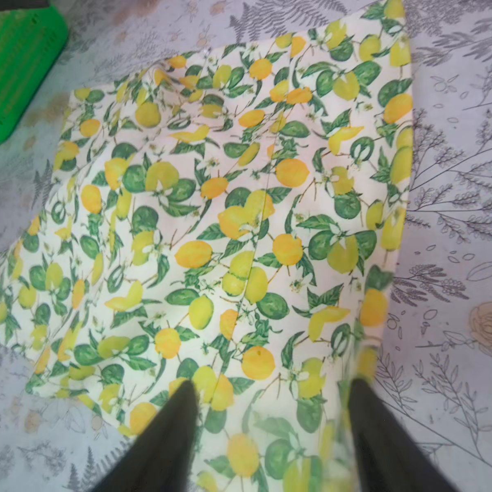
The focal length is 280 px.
> If you want to line up with the cloth at column 226, row 214, is it a left or a right move?
Left
> End effector frame, image vertical: up or down toward the cloth at column 226, row 214?
Up
> I need the approach-axis distance from the fingertips to the cloth at column 226, row 214. In millimetres, please.
Approximately 128 mm
